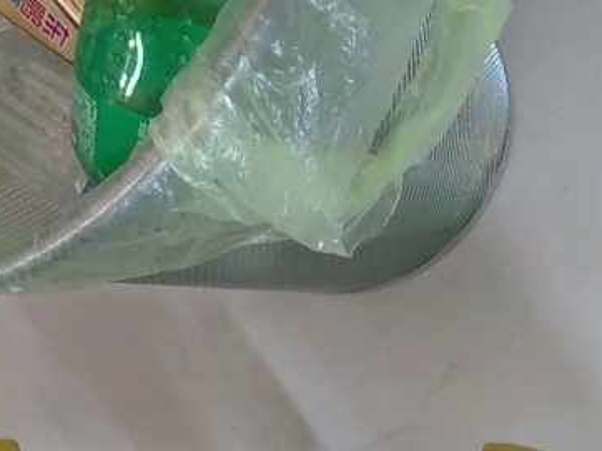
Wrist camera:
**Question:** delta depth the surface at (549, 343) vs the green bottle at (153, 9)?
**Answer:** 19.2 cm

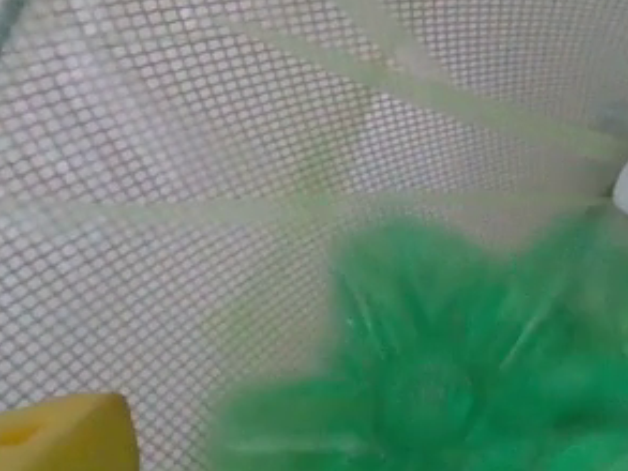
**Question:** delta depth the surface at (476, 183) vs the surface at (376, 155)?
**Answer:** 4.1 cm

